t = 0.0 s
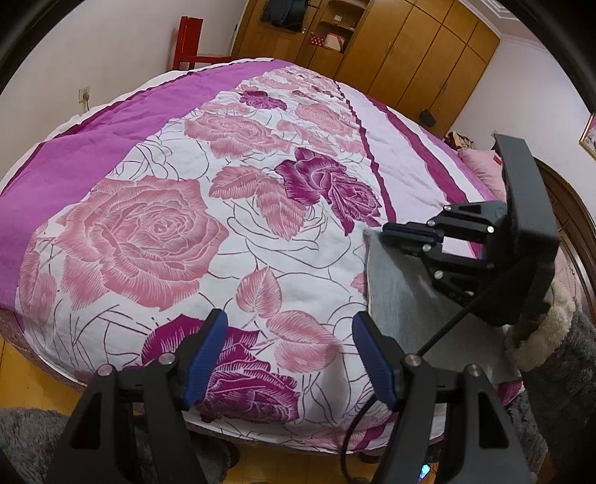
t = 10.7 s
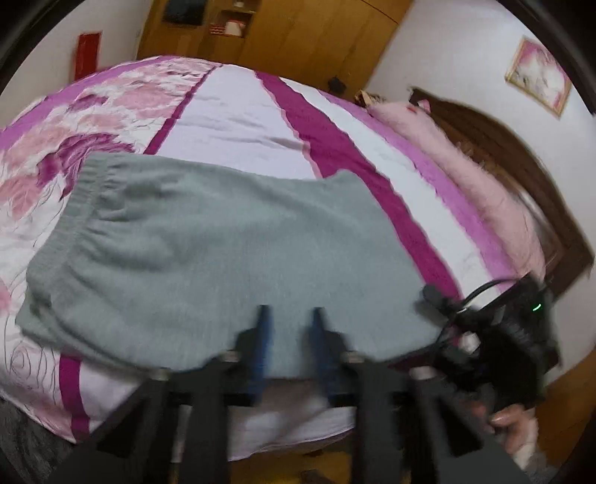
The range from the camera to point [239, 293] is 134mm.
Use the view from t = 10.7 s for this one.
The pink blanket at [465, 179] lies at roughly 842mm from the camera.
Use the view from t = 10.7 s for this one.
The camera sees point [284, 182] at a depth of 226mm.
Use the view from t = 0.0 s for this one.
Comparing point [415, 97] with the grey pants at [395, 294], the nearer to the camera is the grey pants at [395, 294].
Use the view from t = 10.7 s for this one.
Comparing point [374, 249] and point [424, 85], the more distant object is point [424, 85].
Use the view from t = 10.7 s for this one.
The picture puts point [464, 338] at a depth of 207mm.
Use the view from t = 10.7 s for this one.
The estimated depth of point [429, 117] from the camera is 1378mm.
